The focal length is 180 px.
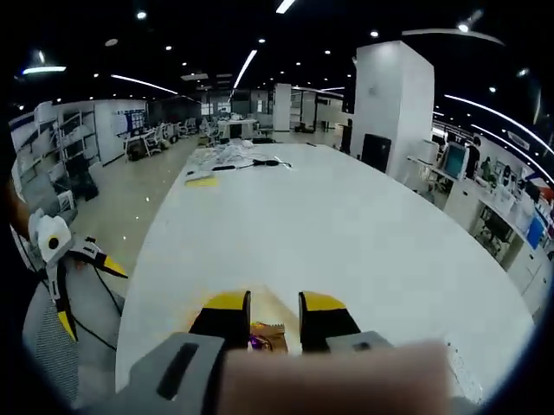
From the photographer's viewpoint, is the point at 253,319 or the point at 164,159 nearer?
the point at 253,319

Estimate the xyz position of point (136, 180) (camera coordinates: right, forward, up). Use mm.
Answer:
(-3003, 3080, 673)

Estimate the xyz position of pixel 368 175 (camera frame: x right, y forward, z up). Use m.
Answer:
(0.517, 0.909, 0.197)

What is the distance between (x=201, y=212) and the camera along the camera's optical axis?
0.54m

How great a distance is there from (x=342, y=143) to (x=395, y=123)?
4.490 ft

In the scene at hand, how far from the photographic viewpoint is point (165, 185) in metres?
2.81

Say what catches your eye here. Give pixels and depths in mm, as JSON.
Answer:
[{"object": "purple snack packet", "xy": [266, 335], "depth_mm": 224}]

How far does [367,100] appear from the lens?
2.27 meters

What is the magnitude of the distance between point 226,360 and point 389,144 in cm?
275.8

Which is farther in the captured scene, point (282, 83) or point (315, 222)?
point (282, 83)

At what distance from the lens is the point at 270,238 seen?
451 mm

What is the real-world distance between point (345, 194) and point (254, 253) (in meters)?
0.46

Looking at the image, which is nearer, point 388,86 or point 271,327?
point 271,327

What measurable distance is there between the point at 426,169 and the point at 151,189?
14.923ft

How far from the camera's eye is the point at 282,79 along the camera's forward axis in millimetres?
5249

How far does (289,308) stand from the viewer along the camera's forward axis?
25.1cm

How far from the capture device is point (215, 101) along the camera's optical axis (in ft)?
18.84

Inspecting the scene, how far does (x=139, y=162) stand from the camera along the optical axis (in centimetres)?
411.5
